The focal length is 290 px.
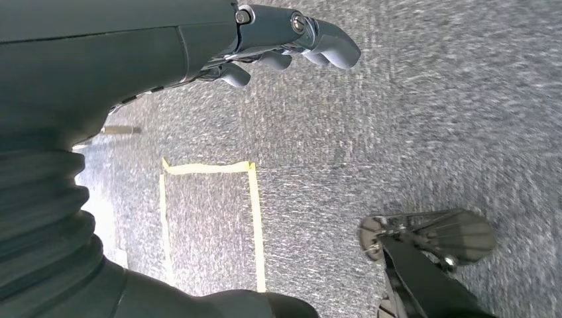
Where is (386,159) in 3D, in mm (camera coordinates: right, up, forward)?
(198, 4, 540)

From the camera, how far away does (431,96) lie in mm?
487

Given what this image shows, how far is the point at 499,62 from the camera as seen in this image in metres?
0.427

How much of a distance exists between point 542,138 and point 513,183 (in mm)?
72

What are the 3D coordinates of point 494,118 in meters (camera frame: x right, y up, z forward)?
(0.325, 0.065, 0.432)

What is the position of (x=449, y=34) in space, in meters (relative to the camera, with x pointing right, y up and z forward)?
(0.278, 0.210, 0.468)

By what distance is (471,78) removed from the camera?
0.449 m

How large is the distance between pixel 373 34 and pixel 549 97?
29.4 centimetres

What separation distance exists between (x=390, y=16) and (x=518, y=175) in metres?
0.344

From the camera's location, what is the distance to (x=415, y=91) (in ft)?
1.649

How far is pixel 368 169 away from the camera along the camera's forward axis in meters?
0.564

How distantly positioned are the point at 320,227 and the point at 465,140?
0.329 m

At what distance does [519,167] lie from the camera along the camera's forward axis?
414 millimetres

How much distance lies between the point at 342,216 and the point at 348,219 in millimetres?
13

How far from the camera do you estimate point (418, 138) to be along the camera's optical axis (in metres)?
0.502

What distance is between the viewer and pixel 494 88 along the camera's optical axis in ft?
1.414

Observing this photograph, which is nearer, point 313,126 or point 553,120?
point 553,120

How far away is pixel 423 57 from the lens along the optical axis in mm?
493

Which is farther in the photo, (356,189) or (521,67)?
(356,189)
